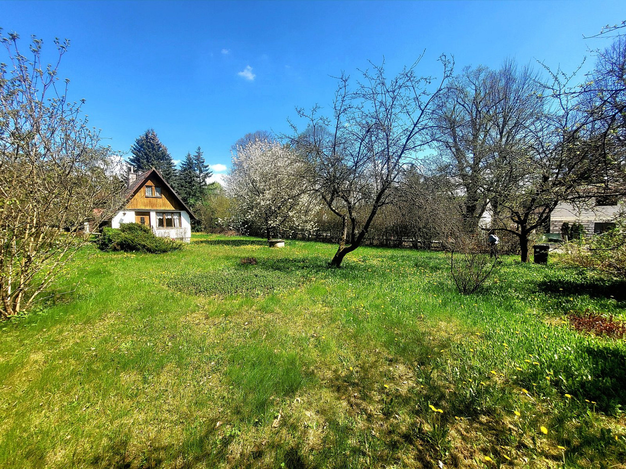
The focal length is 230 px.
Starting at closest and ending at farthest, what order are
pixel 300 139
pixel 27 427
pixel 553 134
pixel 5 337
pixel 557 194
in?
pixel 27 427 → pixel 5 337 → pixel 557 194 → pixel 553 134 → pixel 300 139

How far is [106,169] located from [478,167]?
13274 millimetres

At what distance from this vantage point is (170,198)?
22.8 metres

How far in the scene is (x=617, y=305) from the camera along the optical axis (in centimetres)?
464

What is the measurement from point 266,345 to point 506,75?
22009mm

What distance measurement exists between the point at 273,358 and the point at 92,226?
186 inches

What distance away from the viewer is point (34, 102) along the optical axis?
3.51 meters

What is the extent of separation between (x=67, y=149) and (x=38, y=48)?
4.84ft

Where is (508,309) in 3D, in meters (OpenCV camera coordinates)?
(4.00, 1.53, 4.71)

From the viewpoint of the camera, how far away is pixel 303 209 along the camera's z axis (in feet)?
62.7

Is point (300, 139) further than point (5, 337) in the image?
Yes

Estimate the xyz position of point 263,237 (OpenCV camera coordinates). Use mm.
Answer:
(-5583, 292, 26141)

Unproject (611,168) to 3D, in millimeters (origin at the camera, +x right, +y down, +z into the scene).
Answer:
(4475, -989, 3459)

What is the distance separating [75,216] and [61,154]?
122 cm

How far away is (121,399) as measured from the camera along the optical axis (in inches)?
93.8

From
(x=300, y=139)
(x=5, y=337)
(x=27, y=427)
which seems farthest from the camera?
(x=300, y=139)

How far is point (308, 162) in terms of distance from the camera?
7961 mm

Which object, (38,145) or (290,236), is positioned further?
(290,236)

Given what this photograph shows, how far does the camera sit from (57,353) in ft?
9.95

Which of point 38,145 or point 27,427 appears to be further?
point 38,145

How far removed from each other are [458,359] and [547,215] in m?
8.79

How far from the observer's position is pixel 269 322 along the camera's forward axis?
13.9ft

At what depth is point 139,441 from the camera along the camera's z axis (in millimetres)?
1968
